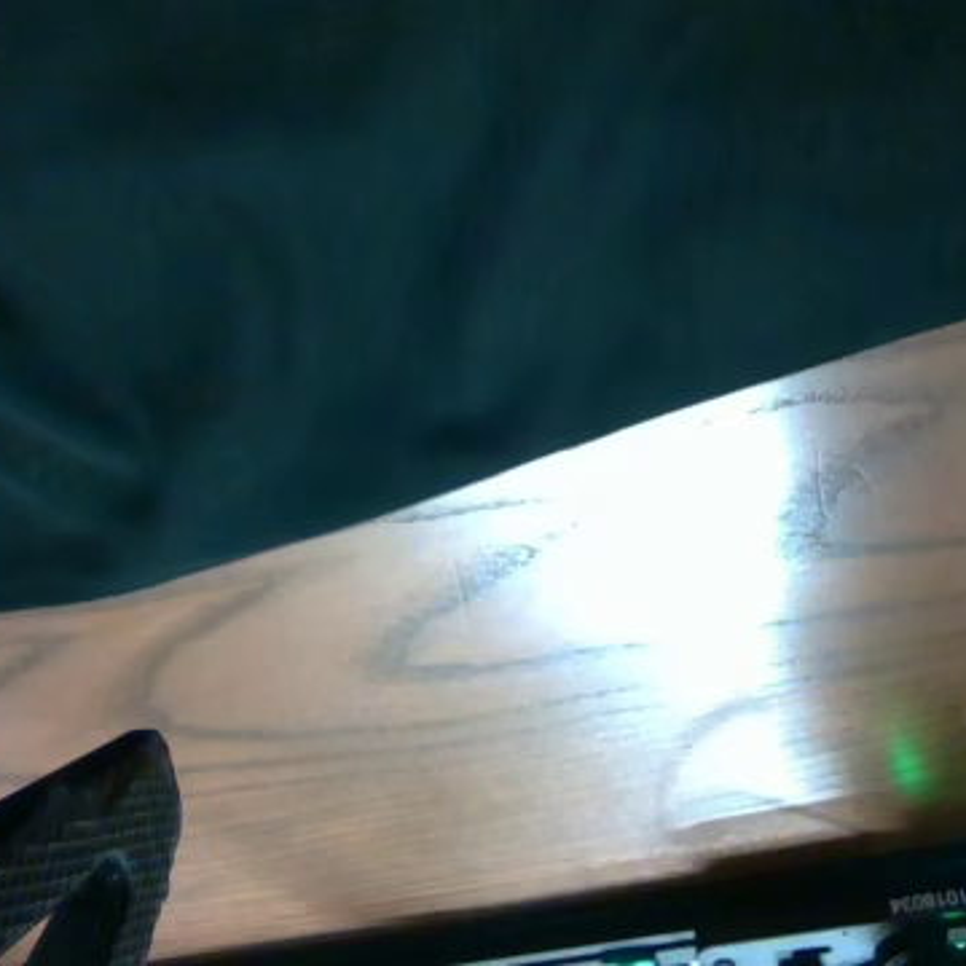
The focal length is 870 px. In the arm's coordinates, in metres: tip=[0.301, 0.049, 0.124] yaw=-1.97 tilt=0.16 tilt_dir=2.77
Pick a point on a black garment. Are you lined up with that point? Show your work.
Black garment: pixel (221, 266)
Where the gripper would land: (599, 318)
Offset right in the image ≈ -0.086 m
Offset up in the image ≈ 0.013 m
Image right, in the arm's axes = (cos(yaw), sin(yaw)) = (cos(-1.97), sin(-1.97)) = (-0.389, -0.921)
Image up, in the arm's axes = (-sin(yaw), cos(yaw)) = (0.921, -0.389)
Move = offset right · image right + offset up · image up = -0.086 · (-0.389, -0.921) + 0.013 · (0.921, -0.389) = (0.045, 0.074) m
Goal = tip + move = (0.301, 0.049) + (0.045, 0.074) = (0.346, 0.123) m
Distance to move = √(0.045² + 0.074²) = 0.087 m
Lined up (within 0.02 m)? 0.087 ≥ 0.02, so no
